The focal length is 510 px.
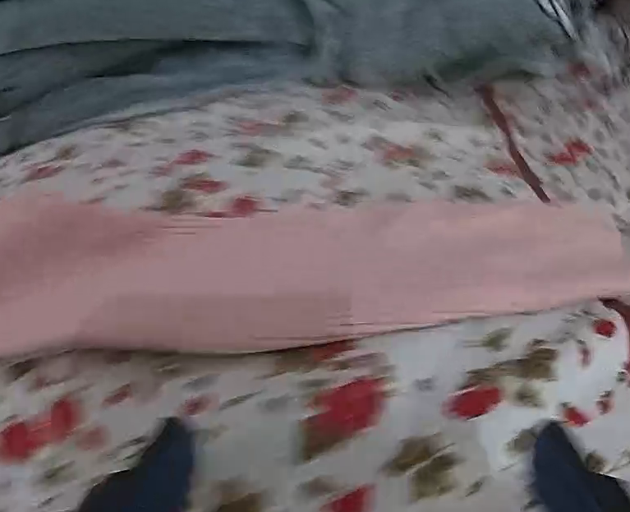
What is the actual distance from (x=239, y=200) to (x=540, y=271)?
6.61 inches

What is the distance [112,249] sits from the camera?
0.793ft

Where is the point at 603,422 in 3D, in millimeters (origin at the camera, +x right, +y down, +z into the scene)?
(101, 58, 151)

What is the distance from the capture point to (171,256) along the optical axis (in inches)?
9.79

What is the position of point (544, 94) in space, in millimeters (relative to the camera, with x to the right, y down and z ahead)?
(190, -140, 383)

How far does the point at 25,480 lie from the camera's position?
152mm

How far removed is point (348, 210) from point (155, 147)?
160mm

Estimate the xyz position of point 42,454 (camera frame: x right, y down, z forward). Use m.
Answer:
(-0.105, 0.072, 0.161)

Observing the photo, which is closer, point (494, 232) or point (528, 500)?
point (528, 500)

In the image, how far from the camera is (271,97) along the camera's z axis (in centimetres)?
38.8

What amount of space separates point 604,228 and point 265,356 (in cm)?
19.4

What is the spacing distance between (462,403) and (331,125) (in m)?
0.234

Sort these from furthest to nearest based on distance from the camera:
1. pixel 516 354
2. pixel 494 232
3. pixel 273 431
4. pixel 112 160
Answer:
pixel 112 160 → pixel 494 232 → pixel 516 354 → pixel 273 431

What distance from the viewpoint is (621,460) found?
0.137 m

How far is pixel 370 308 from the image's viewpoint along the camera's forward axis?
210 mm

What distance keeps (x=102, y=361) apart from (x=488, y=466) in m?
0.158

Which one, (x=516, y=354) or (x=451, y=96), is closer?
(x=516, y=354)

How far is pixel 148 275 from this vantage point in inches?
9.38

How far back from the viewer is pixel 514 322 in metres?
0.196

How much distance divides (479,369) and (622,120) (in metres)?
0.286

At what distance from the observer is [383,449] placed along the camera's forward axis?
156 mm

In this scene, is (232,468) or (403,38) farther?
(403,38)

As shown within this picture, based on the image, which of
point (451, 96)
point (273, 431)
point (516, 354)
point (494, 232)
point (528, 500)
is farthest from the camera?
point (451, 96)
